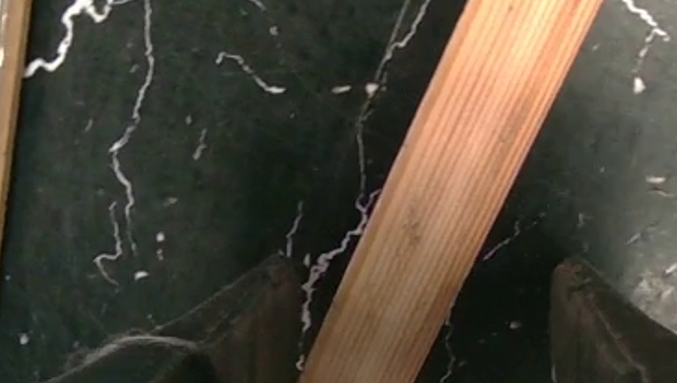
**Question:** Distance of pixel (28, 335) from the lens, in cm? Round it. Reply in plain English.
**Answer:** The range from the camera to pixel (28, 335) is 17 centimetres.

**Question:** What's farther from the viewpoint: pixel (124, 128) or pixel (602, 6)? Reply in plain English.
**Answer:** In this photo, of pixel (124, 128) and pixel (602, 6), the more distant one is pixel (124, 128).

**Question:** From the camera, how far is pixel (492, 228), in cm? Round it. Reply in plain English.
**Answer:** The range from the camera to pixel (492, 228) is 15 centimetres.

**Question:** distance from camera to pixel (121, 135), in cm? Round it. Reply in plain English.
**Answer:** From the viewpoint of this photo, pixel (121, 135) is 16 centimetres away.

